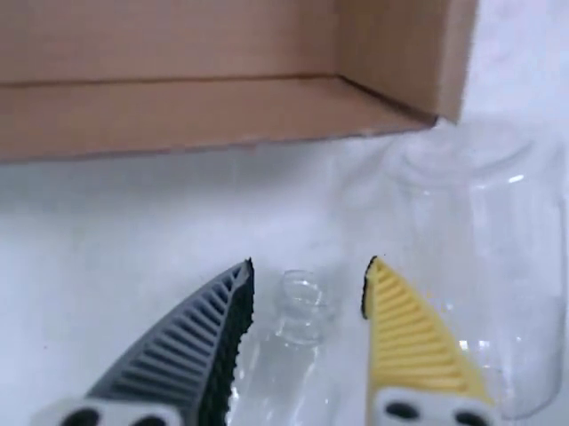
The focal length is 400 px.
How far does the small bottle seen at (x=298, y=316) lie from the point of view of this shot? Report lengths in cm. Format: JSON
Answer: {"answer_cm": 14.6}
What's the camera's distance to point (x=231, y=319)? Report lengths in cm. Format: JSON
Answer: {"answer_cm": 10.6}
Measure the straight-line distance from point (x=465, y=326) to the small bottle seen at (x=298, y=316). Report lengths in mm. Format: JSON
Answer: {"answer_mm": 68}
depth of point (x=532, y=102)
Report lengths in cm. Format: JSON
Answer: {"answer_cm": 12.4}
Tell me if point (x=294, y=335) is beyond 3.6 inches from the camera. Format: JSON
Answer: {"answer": true}
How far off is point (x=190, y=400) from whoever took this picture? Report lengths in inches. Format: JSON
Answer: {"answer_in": 3.2}
